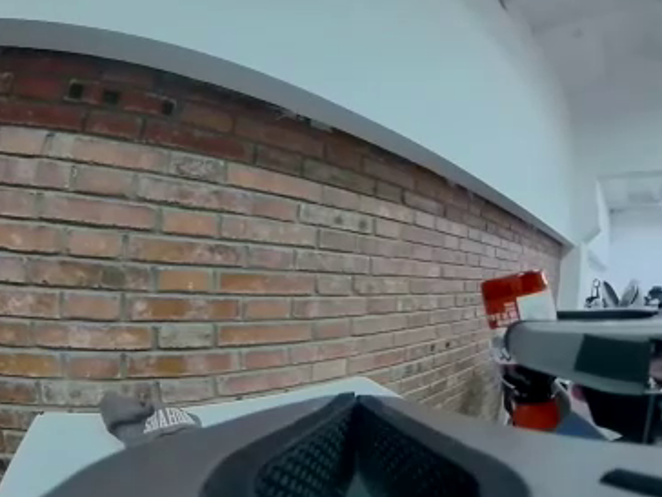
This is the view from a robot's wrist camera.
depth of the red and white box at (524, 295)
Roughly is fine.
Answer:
about 148mm
